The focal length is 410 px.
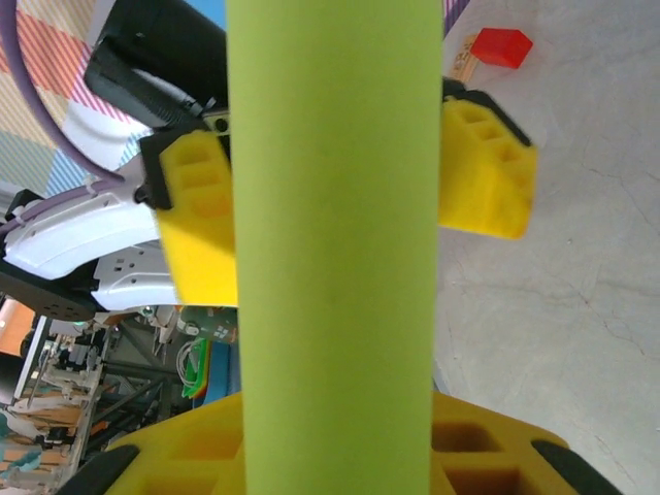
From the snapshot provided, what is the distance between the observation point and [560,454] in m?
0.059

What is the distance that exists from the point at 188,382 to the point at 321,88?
92.1 cm

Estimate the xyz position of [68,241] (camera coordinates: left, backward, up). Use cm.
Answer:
(22.0, -34.4, 0.6)

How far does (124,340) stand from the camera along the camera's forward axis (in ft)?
9.888

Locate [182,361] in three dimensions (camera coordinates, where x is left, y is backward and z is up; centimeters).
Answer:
(32.0, -90.0, -25.1)

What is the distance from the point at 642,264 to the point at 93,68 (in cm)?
37.5

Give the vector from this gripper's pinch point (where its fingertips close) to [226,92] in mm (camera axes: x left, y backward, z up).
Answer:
(57, -132, 122)

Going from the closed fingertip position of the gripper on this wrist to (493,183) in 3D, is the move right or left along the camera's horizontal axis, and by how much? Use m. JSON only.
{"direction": "right", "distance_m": 0.064}

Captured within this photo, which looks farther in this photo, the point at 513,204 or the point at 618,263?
the point at 618,263

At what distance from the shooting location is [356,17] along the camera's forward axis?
0.147 ft

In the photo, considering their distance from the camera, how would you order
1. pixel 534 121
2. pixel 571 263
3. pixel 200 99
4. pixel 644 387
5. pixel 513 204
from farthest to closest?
1. pixel 534 121
2. pixel 571 263
3. pixel 644 387
4. pixel 200 99
5. pixel 513 204

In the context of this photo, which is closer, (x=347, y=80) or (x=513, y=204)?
(x=347, y=80)

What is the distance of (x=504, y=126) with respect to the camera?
17.0 centimetres

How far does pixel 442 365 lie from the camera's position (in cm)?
41.2

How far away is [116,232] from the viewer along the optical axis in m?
0.335

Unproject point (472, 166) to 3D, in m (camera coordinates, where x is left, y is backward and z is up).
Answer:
(-0.060, -0.165, 0.034)

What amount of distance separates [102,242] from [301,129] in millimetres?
353

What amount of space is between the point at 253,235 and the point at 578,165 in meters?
0.389

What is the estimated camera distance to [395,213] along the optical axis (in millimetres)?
49

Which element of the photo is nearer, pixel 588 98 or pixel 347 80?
pixel 347 80

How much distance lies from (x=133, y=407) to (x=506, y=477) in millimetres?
3203

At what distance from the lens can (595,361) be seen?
11.66 inches

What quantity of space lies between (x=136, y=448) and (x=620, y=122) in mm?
411

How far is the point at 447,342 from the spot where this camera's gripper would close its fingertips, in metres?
0.351

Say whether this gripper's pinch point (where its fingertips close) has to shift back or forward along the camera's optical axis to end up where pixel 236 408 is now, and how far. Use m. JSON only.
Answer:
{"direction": "back", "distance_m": 0.017}

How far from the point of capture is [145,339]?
10.160ft

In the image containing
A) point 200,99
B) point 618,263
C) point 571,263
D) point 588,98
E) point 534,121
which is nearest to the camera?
point 200,99
